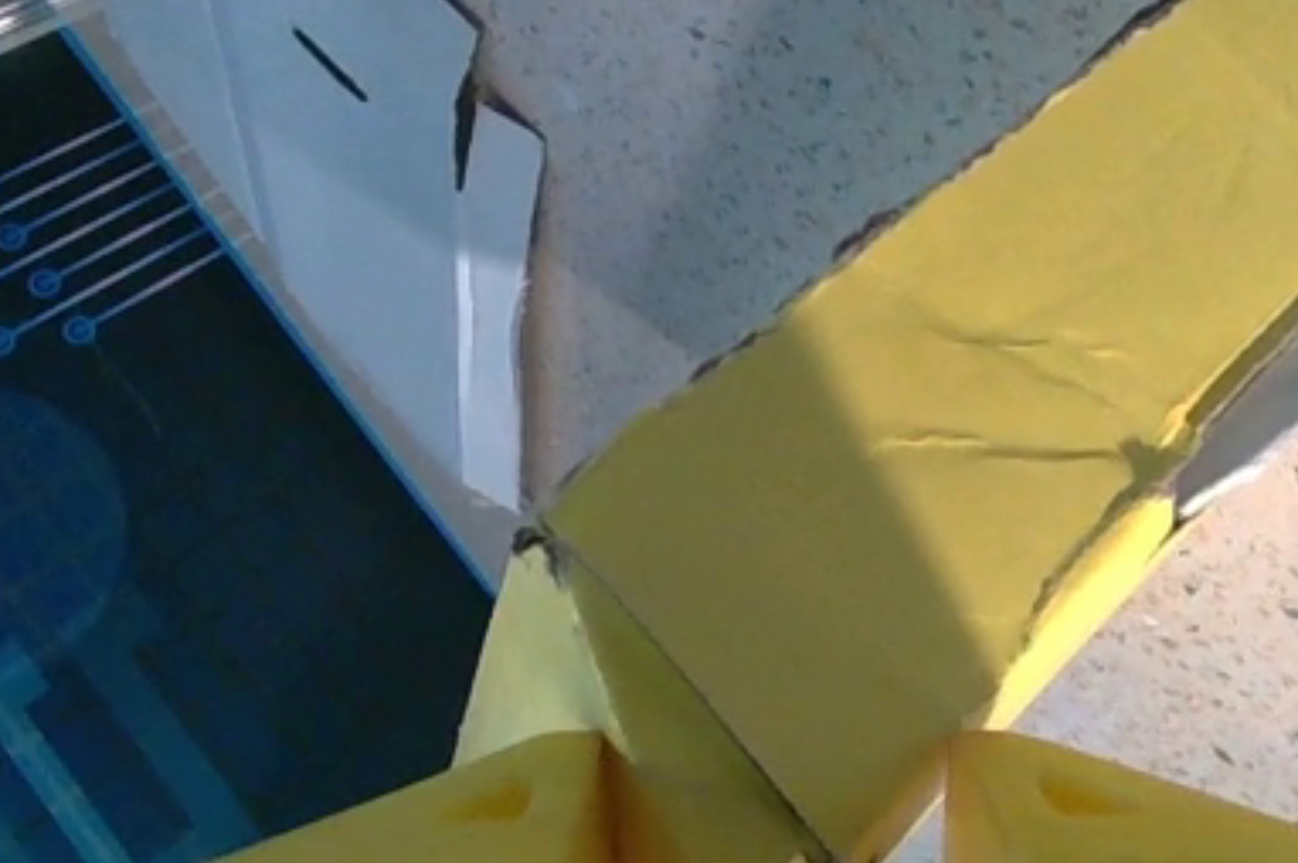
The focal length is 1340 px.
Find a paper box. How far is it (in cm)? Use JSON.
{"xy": [827, 562], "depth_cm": 9.4}
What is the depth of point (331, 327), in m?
0.58
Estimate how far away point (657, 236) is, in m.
0.35
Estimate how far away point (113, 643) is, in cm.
73.6
